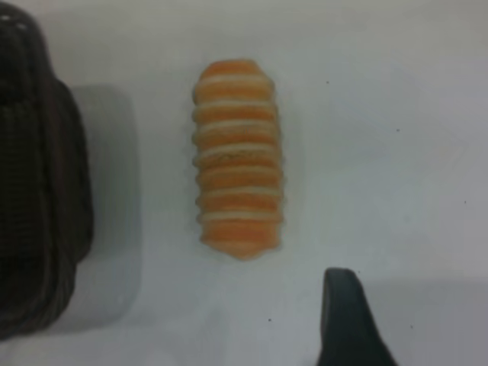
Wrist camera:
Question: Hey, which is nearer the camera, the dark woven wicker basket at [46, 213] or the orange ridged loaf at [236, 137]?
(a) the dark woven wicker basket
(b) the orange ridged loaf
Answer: a

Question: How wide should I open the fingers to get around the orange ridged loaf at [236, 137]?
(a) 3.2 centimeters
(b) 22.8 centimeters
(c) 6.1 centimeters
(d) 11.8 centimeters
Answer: c

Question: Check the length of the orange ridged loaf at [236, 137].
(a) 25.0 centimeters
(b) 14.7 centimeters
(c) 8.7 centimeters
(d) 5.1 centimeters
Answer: b

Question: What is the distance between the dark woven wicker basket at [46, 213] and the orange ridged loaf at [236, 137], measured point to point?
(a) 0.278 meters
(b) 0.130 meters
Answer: b

